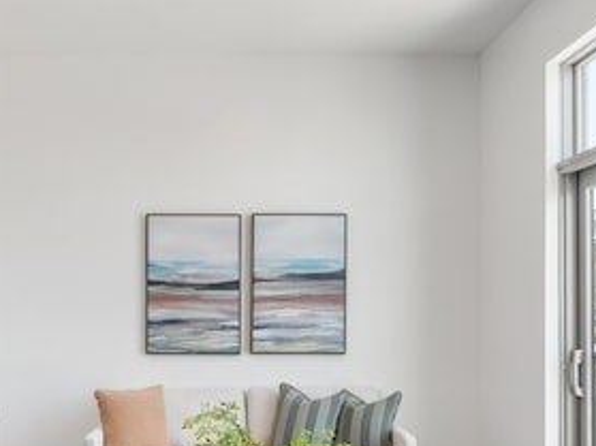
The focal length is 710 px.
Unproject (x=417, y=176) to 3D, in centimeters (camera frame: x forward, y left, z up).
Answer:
(514, -82, 31)

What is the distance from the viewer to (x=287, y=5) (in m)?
4.28

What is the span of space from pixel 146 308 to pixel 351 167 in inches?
67.9

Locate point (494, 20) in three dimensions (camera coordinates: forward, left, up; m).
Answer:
(4.68, -1.18, 1.21)

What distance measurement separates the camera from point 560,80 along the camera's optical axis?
424 cm

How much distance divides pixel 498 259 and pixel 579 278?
2.57 feet

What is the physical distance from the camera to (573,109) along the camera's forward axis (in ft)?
13.7

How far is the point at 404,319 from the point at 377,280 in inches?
13.0

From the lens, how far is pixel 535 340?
13.6ft

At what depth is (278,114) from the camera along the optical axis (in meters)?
5.08

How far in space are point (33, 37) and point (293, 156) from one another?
1.87 meters

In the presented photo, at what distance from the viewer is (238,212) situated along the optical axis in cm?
495

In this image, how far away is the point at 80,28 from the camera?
4.53 meters

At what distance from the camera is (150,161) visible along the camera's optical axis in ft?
16.2

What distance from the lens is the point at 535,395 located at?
4.11m

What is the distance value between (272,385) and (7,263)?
201 cm

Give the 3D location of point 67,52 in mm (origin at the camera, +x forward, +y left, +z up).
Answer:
(4922, 1583, 1151)

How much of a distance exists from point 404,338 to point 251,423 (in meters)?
1.25
